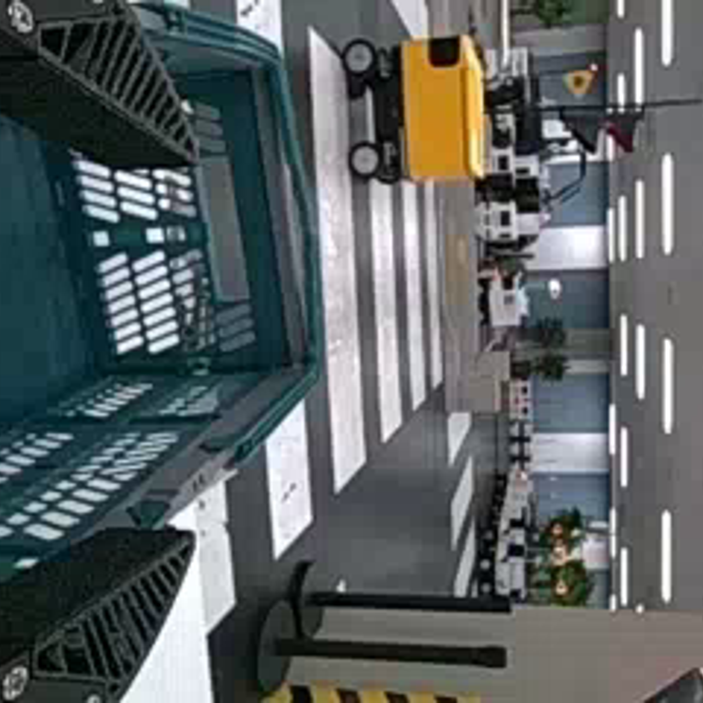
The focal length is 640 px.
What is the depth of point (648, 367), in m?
9.637
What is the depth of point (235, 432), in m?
0.316
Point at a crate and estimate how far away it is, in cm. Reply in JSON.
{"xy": [156, 352], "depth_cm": 41.1}
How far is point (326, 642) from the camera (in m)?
2.325
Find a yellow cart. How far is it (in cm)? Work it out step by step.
Position in the image: (423, 77)
Edges: (413, 43), (417, 181)
Apparent size = √((417 - 413)² + (181 - 43)²) = 138 px
Actual size ≈ 70.2 cm
Distance = focal length × actual size / apparent size = 640 × 70.2 / 138 = 325.6 cm
